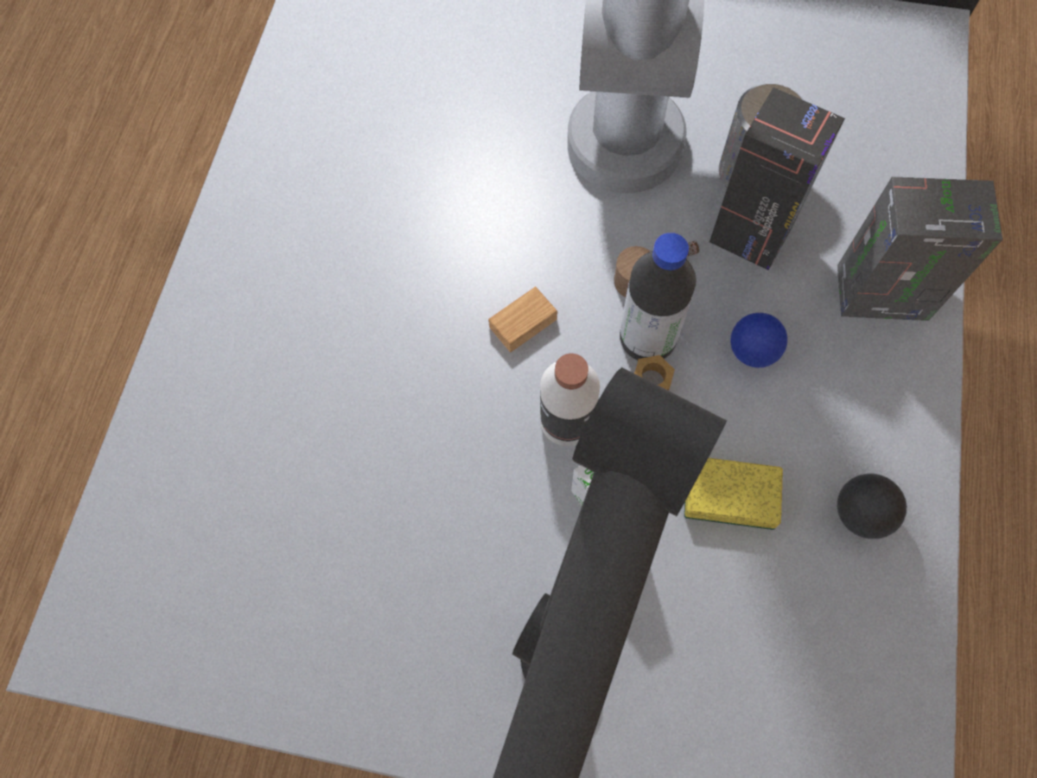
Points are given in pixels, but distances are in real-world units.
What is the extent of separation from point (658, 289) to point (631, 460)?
42.1 centimetres

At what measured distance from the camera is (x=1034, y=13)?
212.8cm

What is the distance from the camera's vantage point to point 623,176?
38.69 inches

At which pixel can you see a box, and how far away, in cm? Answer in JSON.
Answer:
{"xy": [918, 247], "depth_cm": 81.4}

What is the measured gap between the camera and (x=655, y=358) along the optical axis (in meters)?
0.914

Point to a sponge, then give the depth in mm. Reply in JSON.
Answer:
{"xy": [737, 494], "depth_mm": 854}

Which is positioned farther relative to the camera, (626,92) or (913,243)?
(626,92)

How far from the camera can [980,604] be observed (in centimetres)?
162.2

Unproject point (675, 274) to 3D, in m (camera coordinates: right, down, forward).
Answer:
(0.140, -0.102, 0.793)

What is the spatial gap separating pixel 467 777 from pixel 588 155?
2.130 ft

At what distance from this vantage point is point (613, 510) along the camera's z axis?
16.34 inches

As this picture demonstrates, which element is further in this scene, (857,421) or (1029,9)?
(1029,9)

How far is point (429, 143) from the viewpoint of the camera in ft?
3.428

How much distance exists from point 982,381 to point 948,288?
1040 mm

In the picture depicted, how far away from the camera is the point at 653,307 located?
820mm

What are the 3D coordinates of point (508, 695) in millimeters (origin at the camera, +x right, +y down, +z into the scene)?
(-9, 280, 815)

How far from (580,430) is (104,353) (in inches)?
53.34

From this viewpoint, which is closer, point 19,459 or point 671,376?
point 671,376

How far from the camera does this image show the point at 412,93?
107.3 cm
